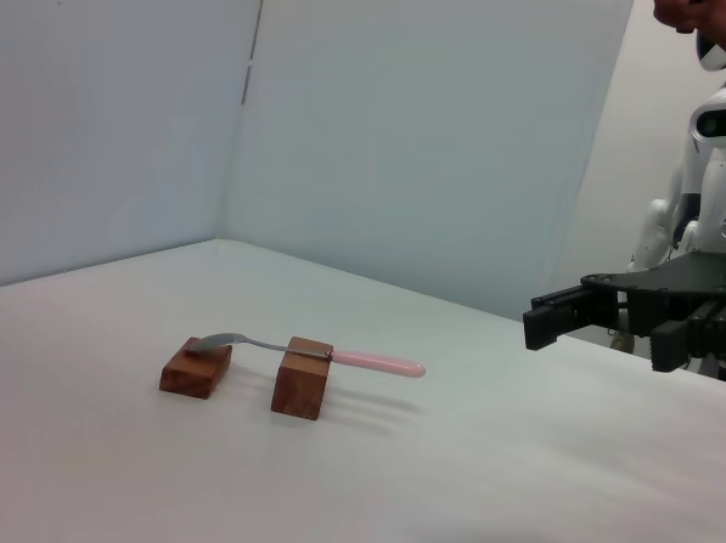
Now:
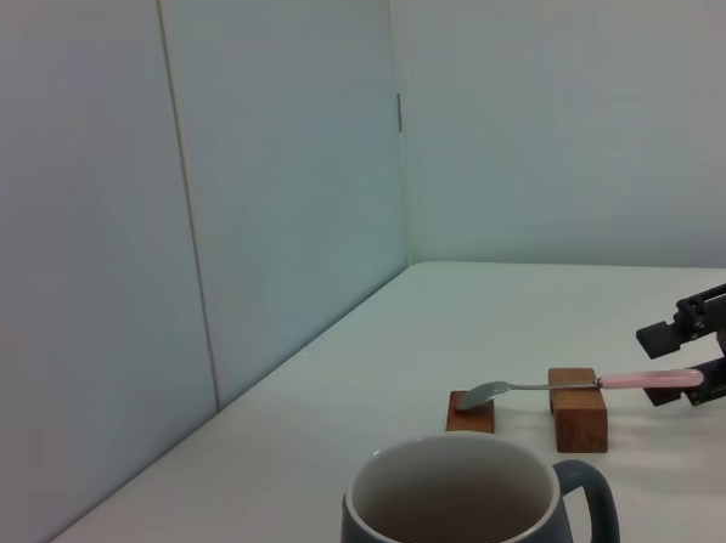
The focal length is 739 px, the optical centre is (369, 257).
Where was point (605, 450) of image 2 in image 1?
[315, 417]
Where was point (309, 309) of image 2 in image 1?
[82, 237]
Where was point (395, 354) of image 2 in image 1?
[157, 302]
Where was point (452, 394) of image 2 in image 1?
[190, 339]
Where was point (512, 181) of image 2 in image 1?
[335, 185]
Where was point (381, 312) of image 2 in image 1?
[163, 267]
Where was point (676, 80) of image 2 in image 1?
[500, 134]
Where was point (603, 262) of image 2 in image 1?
[397, 285]
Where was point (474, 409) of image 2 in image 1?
[203, 353]
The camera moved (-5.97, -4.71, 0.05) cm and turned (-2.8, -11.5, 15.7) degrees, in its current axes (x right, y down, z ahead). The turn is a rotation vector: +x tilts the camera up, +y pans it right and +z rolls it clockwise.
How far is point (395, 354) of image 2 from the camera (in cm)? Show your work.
Match in image 1: (157, 302)
Lens distortion: small
Without the rotation = (157, 302) rotated by (2.8, 11.5, -15.7) degrees = (324, 299)
Parallax in x = 324 − 395 = -71 px
Pixels from centre = 324 − 369 = -45 px
Depth = (focal length × move right − pixels from centre × move ahead) / parallax = (739 × (-5.97) − (-45) × 0.05) / (-71) = (-4411.83 − (-2.25)) / (-71) = -4409.58 / (-71) = 62.1 cm
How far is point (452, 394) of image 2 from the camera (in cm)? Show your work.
Match in image 1: (190, 339)
Lens distortion: small
Without the rotation = (190, 339) rotated by (2.8, 11.5, -15.7) degrees = (363, 325)
Parallax in x = 363 − 452 = -89 px
Pixels from centre = 363 − 369 = -6 px
Depth = (focal length × move right − pixels from centre × move ahead) / parallax = (739 × (-5.97) − (-6) × 0.05) / (-89) = (-4411.83 − (-0.3)) / (-89) = -4411.53 / (-89) = 49.6 cm
